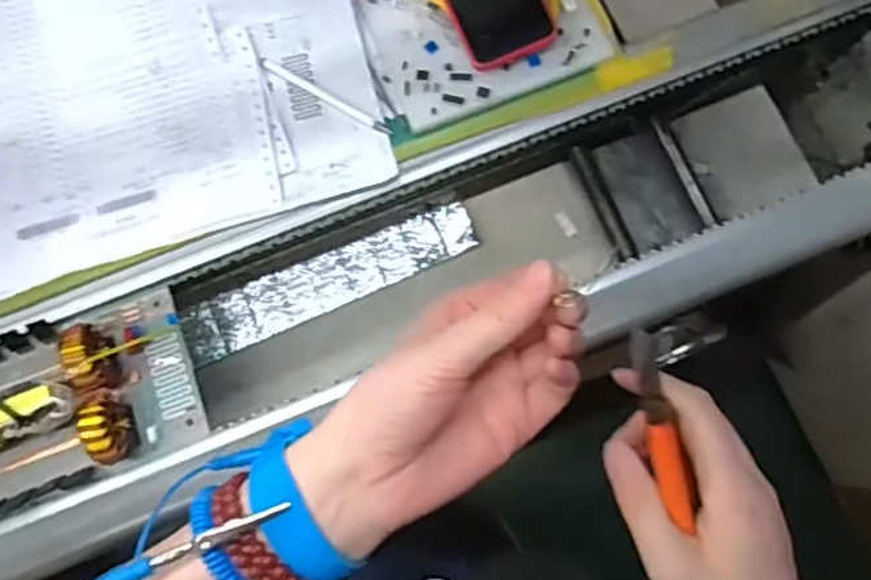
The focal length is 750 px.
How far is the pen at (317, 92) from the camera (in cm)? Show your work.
Edges: (261, 62), (389, 132)
Real size across the line of sight ~ 12.7 cm
Apparent size = sqrt((389 - 261)**2 + (132 - 62)**2) = 146 px
Distance = focal length * real size / apparent size = 750 * 12.7 / 146 = 65.2 cm
